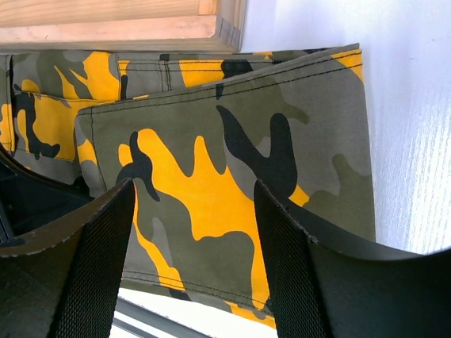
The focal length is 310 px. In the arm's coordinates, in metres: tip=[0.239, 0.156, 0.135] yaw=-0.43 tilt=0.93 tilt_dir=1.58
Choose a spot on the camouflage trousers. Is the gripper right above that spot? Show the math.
Camouflage trousers: at (193, 125)
Where the gripper would land: (263, 163)
Error right in the picture ≈ -0.064 m
Error up in the picture ≈ 0.029 m
Picture right, in the arm's axes = (cos(yaw), sin(yaw)) = (cos(-0.43), sin(-0.43)) = (0.909, -0.417)
Picture up, in the arm's axes = (-sin(yaw), cos(yaw)) = (0.417, 0.909)
Move = error right * picture right + error up * picture up = -0.064 * (0.909, -0.417) + 0.029 * (0.417, 0.909) = (-0.046, 0.053) m
Target = tip + move = (0.239, 0.156) + (-0.046, 0.053) = (0.193, 0.209) m
Length of the move = sqrt((-0.046)^2 + 0.053^2) = 0.070 m
Lined up (within 0.02 m)? 0.070 >= 0.02, so no
